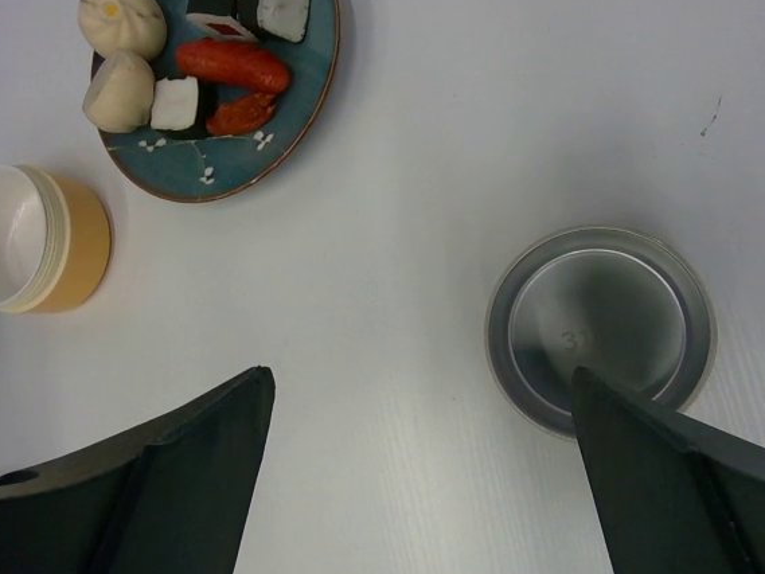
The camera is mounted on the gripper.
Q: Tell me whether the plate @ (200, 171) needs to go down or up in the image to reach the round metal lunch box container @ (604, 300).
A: Down.
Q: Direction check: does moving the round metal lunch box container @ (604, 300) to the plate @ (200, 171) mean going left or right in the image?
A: Left.
